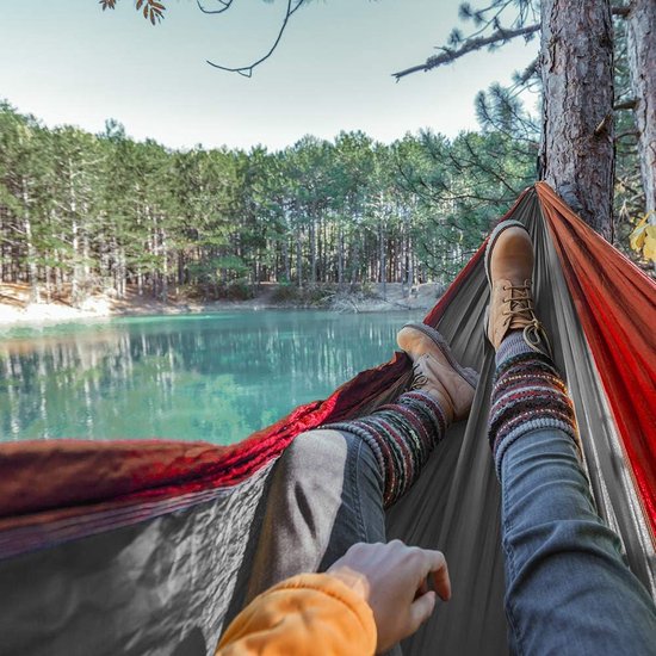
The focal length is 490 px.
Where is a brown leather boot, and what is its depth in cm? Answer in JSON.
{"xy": [512, 288], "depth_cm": 95.1}
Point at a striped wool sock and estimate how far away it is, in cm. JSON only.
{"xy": [526, 396], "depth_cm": 71.9}
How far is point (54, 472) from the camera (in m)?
0.433
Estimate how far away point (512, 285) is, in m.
0.957
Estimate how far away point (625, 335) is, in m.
0.708
